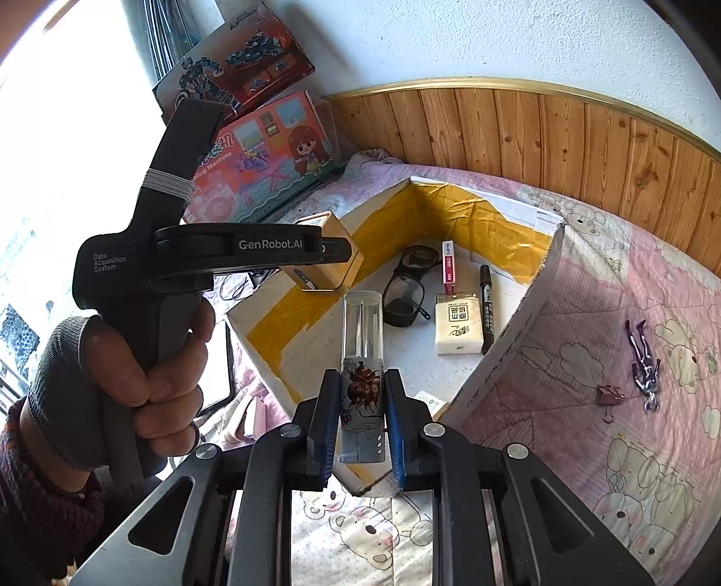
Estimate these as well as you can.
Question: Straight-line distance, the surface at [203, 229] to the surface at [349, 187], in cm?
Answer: 62.3 centimetres.

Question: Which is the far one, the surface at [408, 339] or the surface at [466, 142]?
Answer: The surface at [466, 142].

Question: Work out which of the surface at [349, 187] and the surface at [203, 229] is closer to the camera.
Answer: The surface at [203, 229].

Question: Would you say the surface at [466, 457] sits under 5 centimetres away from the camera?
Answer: No.

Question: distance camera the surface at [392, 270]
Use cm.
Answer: 40.3 centimetres.

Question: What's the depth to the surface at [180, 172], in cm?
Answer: 9.7 centimetres.

